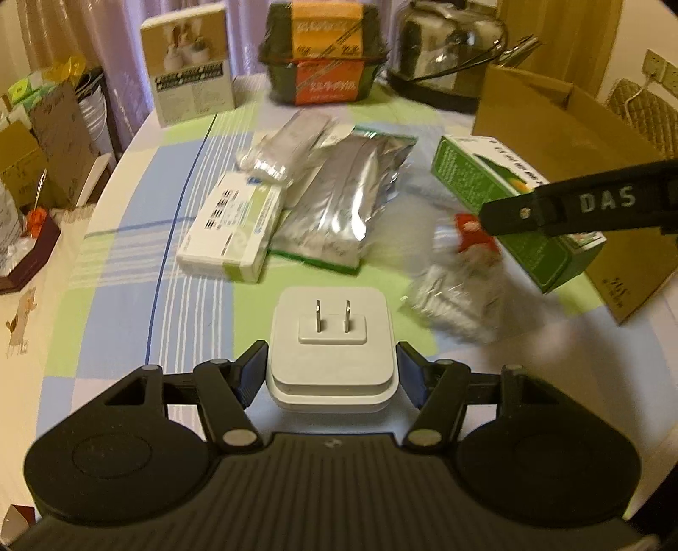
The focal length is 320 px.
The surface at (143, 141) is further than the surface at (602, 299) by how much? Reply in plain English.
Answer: Something like 15.8 centimeters.
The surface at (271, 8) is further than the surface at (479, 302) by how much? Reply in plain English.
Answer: Something like 11.8 centimeters.
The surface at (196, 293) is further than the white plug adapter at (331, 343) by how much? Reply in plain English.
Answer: Something like 10.9 centimeters.
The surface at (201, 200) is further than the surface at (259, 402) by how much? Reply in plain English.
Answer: Something like 12.5 centimeters.
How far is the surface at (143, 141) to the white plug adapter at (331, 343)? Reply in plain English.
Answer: My estimate is 45.8 centimeters.
